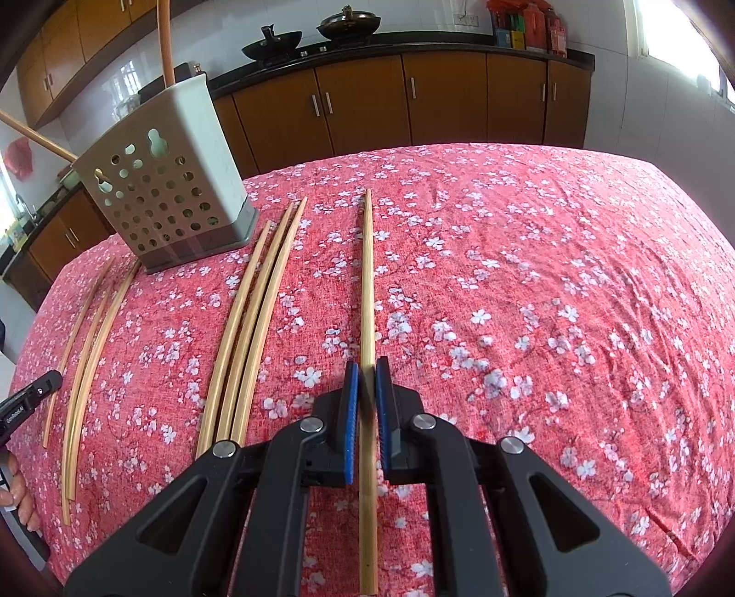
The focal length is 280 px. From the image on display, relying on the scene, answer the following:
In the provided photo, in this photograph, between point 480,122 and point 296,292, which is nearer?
point 296,292

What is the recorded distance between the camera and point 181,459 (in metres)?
0.108

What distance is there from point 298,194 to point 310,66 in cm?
108.1

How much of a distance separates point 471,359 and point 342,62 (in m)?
1.278

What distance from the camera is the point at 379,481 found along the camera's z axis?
98 mm

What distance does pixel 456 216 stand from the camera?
0.201m

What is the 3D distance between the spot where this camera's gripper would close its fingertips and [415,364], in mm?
23

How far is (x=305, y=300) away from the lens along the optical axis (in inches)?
6.56

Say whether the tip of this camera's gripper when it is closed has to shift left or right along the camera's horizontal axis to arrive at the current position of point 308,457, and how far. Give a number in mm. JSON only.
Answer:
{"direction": "left", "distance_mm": 17}

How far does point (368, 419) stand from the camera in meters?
0.113

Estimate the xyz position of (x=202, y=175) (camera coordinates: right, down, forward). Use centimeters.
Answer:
(-11.6, -8.7, 16.3)

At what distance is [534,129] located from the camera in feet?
3.768

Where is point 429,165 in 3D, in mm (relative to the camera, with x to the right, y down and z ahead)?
(64, -137, 263)

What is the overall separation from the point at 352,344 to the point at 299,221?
4.98 inches

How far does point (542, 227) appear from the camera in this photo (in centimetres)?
18.2

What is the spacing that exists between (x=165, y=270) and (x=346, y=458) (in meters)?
0.252

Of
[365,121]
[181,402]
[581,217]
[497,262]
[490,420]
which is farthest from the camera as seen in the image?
[365,121]

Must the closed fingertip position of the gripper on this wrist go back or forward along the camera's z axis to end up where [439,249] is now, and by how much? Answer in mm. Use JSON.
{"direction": "forward", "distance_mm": 50}

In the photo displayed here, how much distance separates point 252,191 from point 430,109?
3.888ft

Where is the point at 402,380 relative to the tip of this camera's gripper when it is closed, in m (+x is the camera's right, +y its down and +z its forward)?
(0.015, 0.001, -0.004)

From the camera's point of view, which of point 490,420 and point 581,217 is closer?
point 490,420

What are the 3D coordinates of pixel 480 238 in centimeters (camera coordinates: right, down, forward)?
(7.9, -4.2, 18.2)

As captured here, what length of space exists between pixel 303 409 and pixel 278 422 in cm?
1.4

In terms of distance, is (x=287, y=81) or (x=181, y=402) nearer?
(x=181, y=402)

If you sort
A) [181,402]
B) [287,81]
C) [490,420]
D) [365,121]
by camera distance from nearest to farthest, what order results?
[490,420]
[181,402]
[287,81]
[365,121]

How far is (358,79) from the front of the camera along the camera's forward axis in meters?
0.950

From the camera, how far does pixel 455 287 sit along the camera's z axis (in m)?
0.157
